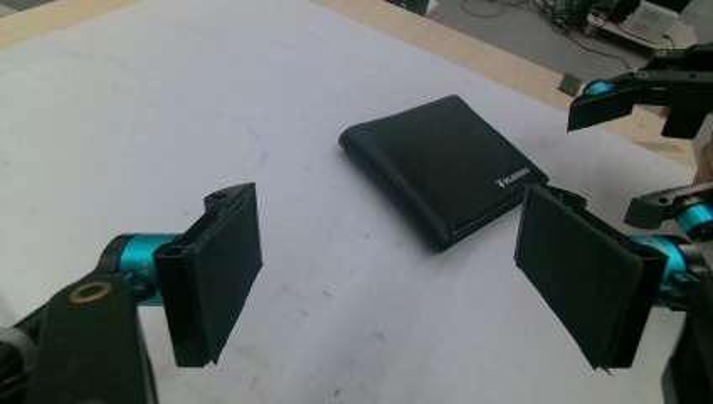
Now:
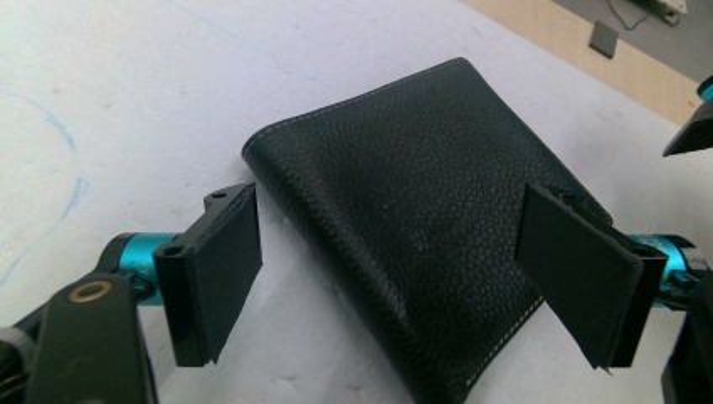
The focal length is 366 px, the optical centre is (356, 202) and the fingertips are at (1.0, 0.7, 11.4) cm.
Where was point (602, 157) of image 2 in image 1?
[547, 147]
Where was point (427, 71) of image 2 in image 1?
[434, 102]
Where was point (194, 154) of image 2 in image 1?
[313, 142]
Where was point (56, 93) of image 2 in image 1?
[248, 116]
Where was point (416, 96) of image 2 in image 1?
[428, 114]
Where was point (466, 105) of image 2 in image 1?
[458, 119]
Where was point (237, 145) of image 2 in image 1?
[334, 139]
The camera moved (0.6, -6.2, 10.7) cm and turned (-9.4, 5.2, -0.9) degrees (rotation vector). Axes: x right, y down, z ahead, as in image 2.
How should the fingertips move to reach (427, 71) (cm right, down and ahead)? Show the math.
Match in image 1: (434, 102)
Lens distortion: small
Corrected for the turn = (434, 102) rotated by (9.4, -5.2, 0.9) degrees = (406, 37)
Disparity in y = 37 - 71 = -34 px
Pixels from centre = 37 - 202 = -165 px
Depth = (focal length * move down - pixels from centre * move ahead) / disparity = (366 * (-6.2) - (-165) * 10.7) / (-34) = (-2269.2 - (-1765.5)) / (-34) = -503.7 / (-34) = 14.8 cm
Right of the camera = (x - centre x) * depth / focal length = (427 - 356) * 14.8 / 366 = 2.9 cm
Down from the camera = (y - centre y) * depth / focal length = (71 - 202) * 14.8 / 366 = -5.3 cm
Offset = (right, down, depth) - fingertips = (2.9, -5.3, 14.8) - (1.0, 0.7, 11.4) = (1.9, -6.0, 3.4) cm
Would closing now pinch that exact spot? no
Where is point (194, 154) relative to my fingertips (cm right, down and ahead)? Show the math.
Match in image 1: (313, 142)
Lens distortion: small
Corrected for the turn = (313, 142) rotated by (9.4, -5.2, 0.9) degrees = (278, 76)
Disparity in x = 278 - 194 = 84 px
Pixels from centre = 278 - 356 = -78 px
Depth = (focal length * move right - pixels from centre * move ahead) / disparity = (366 * 0.6 - (-78) * 10.7) / 84 = (219.6 - (-834.6)) / 84 = 1054.2 / 84 = 12.6 cm
Right of the camera = (x - centre x) * depth / focal length = (194 - 356) * 12.6 / 366 = -5.6 cm
Down from the camera = (y - centre y) * depth / focal length = (154 - 202) * 12.6 / 366 = -1.7 cm
Offset = (right, down, depth) - fingertips = (-5.6, -1.7, 12.6) - (1.0, 0.7, 11.4) = (-6.6, -2.4, 1.2) cm
Would closing now pinch that exact spot? no
